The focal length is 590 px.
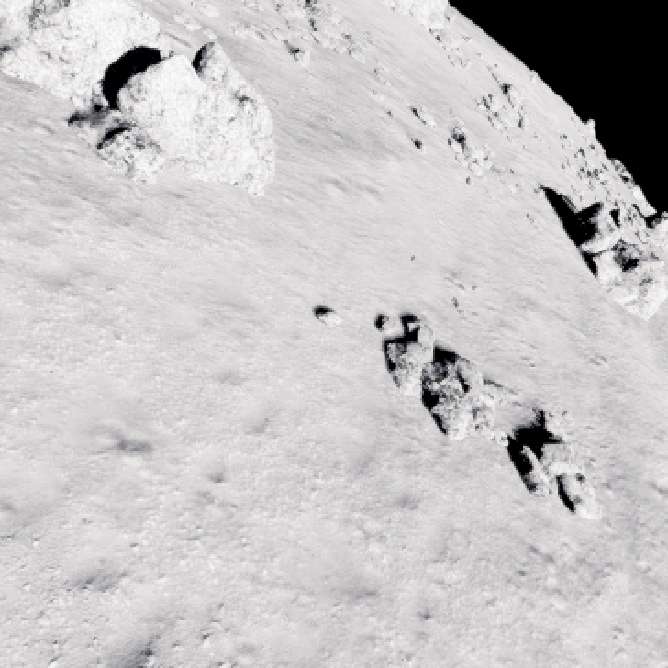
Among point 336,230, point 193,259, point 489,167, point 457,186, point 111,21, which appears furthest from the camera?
point 489,167

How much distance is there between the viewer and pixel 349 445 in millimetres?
11638

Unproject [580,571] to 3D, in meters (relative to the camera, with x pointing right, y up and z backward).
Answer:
(5.62, -5.36, -13.09)

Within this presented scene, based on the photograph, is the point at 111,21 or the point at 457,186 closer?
the point at 111,21

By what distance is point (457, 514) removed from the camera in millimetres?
12018

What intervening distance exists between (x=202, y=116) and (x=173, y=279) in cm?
441

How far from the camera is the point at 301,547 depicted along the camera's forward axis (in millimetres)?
9486

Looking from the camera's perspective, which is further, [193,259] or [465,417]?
[465,417]

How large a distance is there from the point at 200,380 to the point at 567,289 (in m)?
19.4

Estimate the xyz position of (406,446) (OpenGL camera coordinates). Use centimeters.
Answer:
(159, -239, -1254)

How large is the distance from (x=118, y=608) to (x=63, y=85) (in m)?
11.5

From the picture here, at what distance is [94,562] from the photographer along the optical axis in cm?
772

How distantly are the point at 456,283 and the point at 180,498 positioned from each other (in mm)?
12639

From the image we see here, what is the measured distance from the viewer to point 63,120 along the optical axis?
13.3m

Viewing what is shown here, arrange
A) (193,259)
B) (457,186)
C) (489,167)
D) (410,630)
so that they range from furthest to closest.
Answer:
1. (489,167)
2. (457,186)
3. (193,259)
4. (410,630)

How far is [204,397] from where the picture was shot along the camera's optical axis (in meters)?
10.4

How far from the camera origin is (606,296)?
91.9 feet

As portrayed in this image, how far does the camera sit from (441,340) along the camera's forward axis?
1636cm

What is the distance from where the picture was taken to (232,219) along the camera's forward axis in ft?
46.8

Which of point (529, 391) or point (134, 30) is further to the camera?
point (529, 391)

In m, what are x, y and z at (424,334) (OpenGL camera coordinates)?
(2.46, 0.00, -15.42)

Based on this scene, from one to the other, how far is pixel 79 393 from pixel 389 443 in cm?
607

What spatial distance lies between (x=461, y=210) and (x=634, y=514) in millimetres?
12951
